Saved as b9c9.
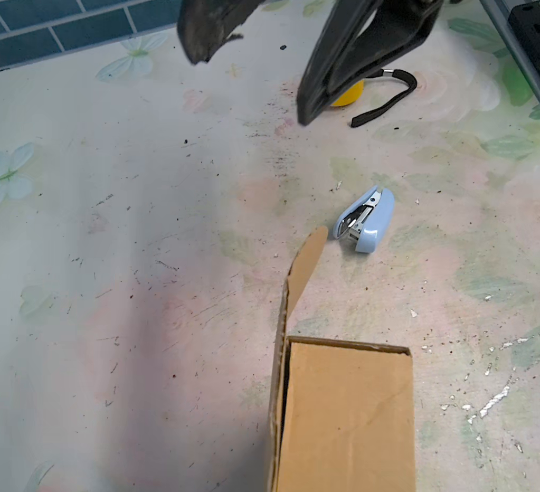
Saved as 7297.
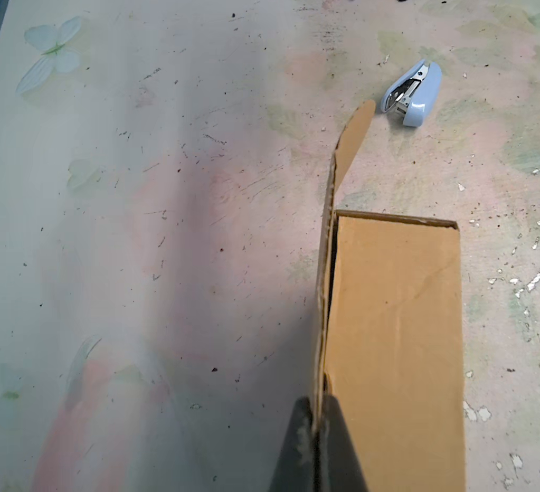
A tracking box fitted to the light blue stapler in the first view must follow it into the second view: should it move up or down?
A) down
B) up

B)

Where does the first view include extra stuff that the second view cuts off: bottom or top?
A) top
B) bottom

A)

